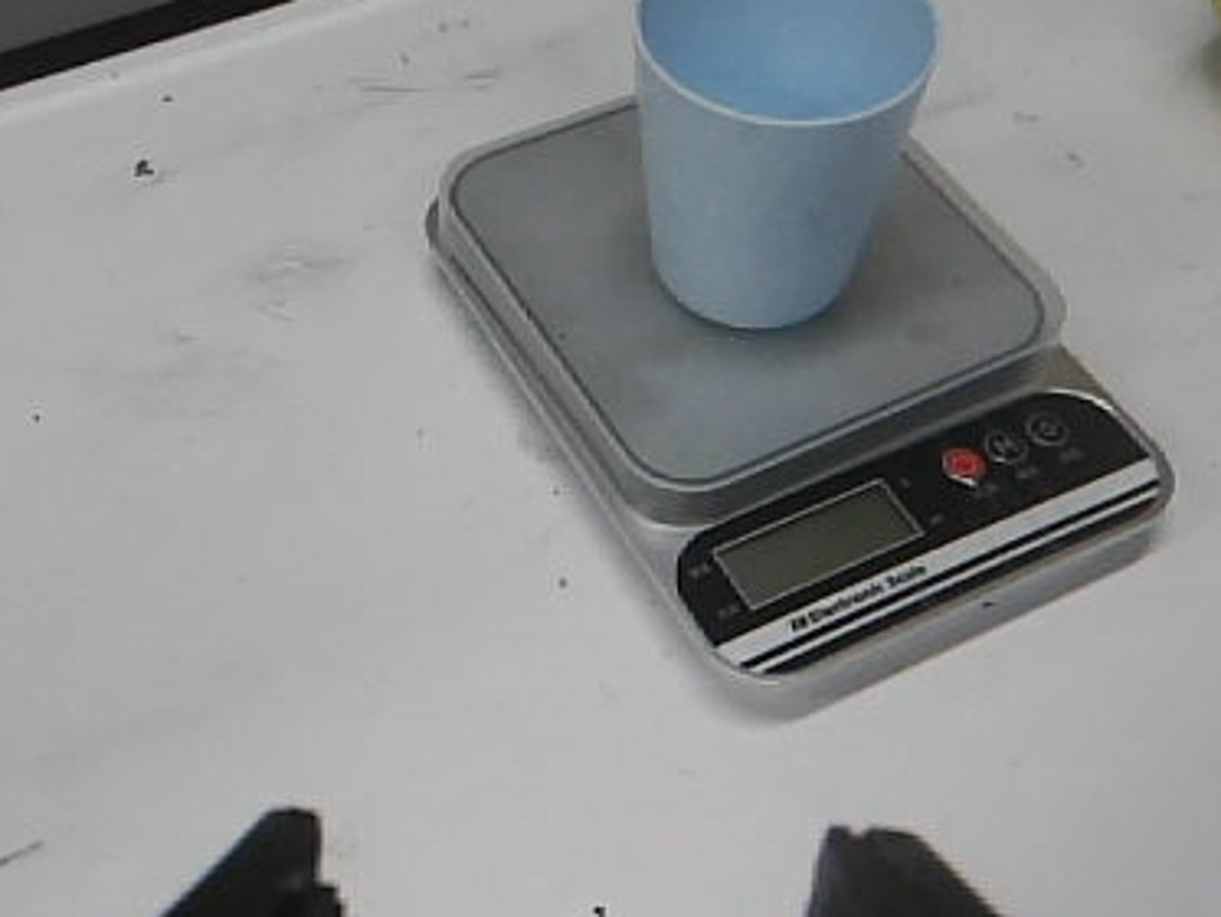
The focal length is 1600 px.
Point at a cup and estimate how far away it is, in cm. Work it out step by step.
Location: (783, 44)
Edges: (639, 127), (908, 127)
Apparent span = 908 − 639 = 269 px
True span ≈ 6.6 cm
Distance = focal length × true span ÷ apparent span = 1600 × 6.6 ÷ 269 = 39.3 cm
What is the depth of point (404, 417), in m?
0.476
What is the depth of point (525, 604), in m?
0.437
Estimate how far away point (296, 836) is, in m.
0.115
